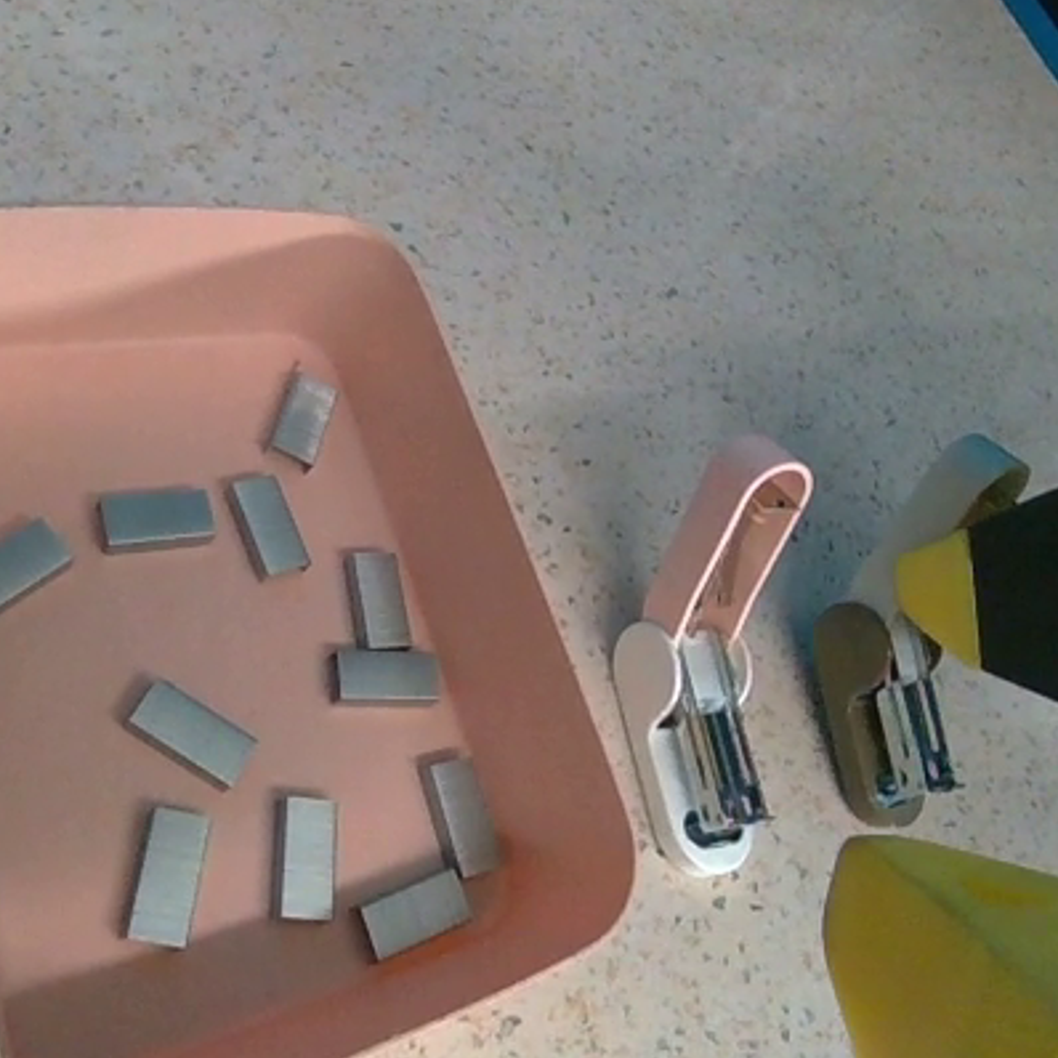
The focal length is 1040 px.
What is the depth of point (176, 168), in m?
0.304
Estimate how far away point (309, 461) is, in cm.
27.0
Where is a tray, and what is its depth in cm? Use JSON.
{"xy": [59, 357], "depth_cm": 25.8}
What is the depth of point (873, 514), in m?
0.365
